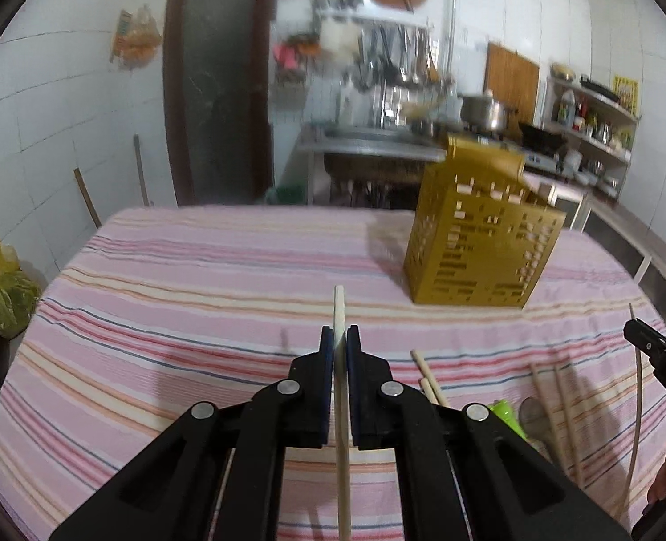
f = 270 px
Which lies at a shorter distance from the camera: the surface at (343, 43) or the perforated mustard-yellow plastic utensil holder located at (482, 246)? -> The perforated mustard-yellow plastic utensil holder located at (482, 246)
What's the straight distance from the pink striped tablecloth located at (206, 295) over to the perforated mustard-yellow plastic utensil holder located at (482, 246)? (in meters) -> Approximately 0.276 m
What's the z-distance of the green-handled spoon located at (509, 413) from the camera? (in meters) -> Approximately 0.161 m
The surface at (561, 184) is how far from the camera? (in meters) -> Approximately 0.963 m
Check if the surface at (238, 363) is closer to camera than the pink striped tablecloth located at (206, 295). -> Yes
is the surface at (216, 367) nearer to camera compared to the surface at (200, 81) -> Yes
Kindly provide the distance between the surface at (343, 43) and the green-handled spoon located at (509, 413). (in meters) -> Approximately 1.392 m
